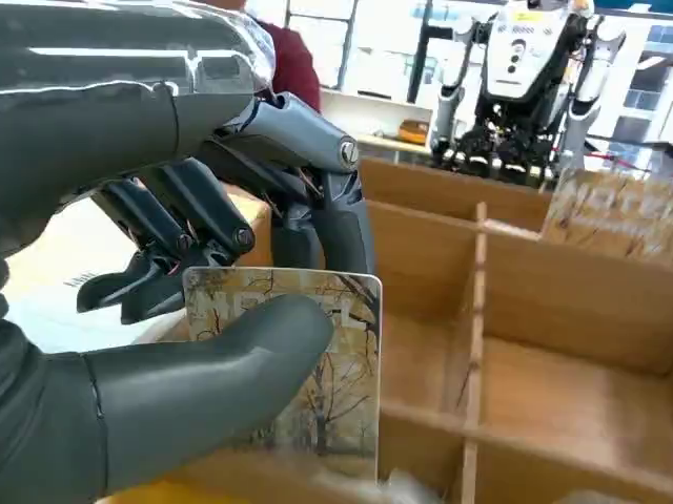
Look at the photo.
I'm trying to figure out if the spot at pixel (444, 139) or the spot at pixel (633, 307) is closer to the camera. Which? Answer: The spot at pixel (633, 307) sits closer.
Give me the depth of the spot at pixel (645, 313). Answer: Depth: 20.5 centimetres.
What distance is there between the spot at pixel (444, 139) and the spot at pixel (420, 363)? Answer: Around 229.3 centimetres, point to point.
Say the depth of the spot at pixel (621, 312). Answer: Approximately 20.7 centimetres.
